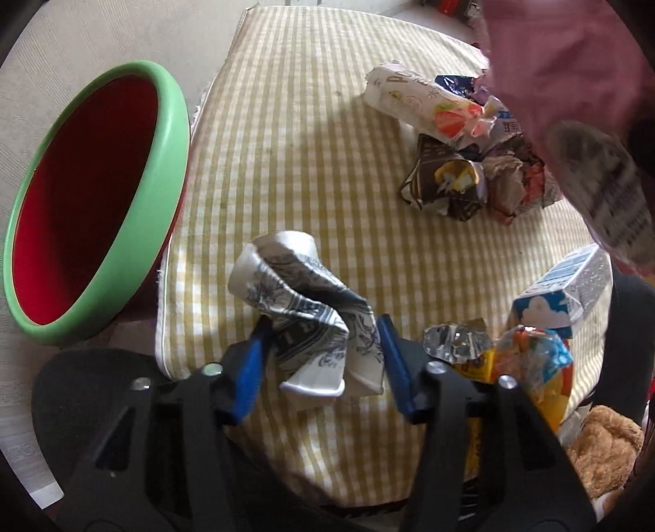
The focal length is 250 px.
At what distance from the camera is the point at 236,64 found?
174 mm

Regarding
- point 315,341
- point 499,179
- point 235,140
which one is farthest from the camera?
point 235,140

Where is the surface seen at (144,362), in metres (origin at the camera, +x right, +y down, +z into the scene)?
(-0.099, 0.058, 0.103)

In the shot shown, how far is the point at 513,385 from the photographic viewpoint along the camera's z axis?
6.1 centimetres

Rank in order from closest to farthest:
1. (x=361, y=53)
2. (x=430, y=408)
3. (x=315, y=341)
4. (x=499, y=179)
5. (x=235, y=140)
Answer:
(x=430, y=408) → (x=315, y=341) → (x=499, y=179) → (x=235, y=140) → (x=361, y=53)

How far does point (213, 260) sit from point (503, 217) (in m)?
0.196

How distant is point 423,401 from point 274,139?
6.66 inches

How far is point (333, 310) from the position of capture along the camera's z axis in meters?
0.097

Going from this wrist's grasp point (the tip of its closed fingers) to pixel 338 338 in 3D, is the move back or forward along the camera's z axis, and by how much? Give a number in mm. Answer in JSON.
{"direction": "back", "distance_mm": 36}

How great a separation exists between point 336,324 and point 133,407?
80mm

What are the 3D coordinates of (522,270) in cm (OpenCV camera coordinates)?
(15.9, 1.0, 15.8)

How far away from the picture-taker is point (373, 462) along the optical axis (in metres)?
0.113

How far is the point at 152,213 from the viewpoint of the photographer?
0.113 m

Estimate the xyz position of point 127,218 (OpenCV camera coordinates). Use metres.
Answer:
(-0.104, -0.020, 0.101)

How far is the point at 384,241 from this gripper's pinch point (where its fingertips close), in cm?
6.0

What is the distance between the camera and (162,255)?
0.429 feet

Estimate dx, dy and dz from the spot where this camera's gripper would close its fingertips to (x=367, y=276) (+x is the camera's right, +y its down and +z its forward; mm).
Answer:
(24, -24, 12)

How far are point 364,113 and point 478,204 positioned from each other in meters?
0.112

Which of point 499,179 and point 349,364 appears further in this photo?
point 499,179

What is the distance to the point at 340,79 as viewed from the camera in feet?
0.594

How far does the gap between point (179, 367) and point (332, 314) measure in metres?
0.085

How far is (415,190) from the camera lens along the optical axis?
0.135 metres

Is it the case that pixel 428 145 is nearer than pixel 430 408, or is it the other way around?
pixel 430 408

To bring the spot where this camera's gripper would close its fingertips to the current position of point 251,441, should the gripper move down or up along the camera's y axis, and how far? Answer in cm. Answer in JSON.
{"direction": "down", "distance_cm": 6.4}

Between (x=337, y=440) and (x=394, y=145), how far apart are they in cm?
19.8

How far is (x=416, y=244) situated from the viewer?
0.151m

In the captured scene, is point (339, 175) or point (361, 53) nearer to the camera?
point (339, 175)
